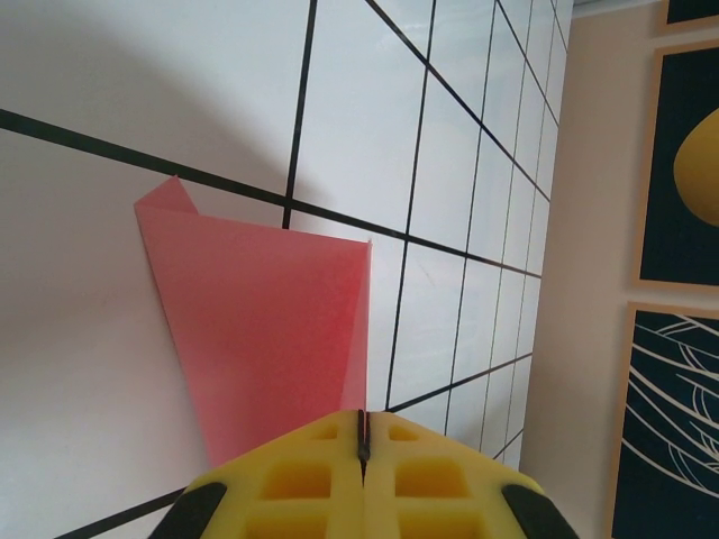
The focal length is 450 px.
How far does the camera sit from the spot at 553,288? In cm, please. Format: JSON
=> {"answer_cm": 63.5}
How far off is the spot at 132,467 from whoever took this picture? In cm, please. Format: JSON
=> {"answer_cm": 12.6}
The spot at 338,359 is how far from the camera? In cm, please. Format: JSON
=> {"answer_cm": 18.7}
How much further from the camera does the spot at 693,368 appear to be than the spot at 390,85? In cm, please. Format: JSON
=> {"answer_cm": 33.2}
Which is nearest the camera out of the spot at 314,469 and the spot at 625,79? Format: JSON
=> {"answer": "spot at 314,469"}
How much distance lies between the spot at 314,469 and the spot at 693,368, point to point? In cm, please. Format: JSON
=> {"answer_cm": 65.3}
